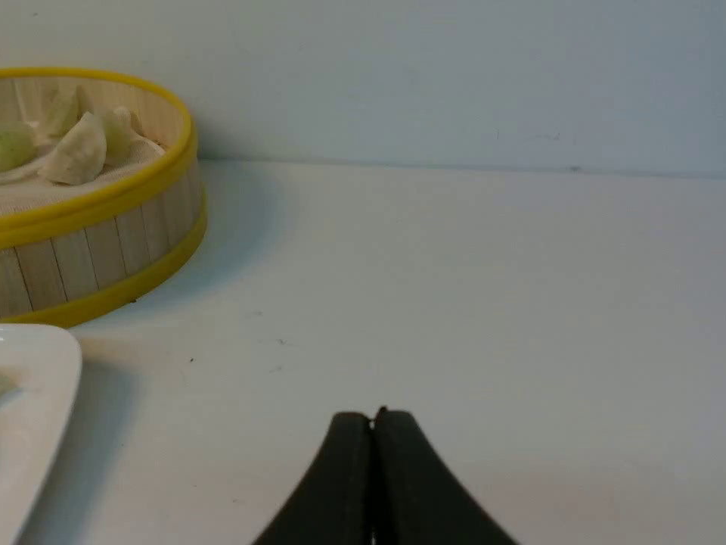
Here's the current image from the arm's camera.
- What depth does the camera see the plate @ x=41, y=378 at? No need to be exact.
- 34 centimetres
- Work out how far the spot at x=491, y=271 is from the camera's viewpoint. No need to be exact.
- 46 centimetres
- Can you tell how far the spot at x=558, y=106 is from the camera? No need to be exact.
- 56 centimetres
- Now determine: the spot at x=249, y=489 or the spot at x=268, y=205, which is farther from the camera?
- the spot at x=268, y=205
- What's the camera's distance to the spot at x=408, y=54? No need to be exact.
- 54 centimetres
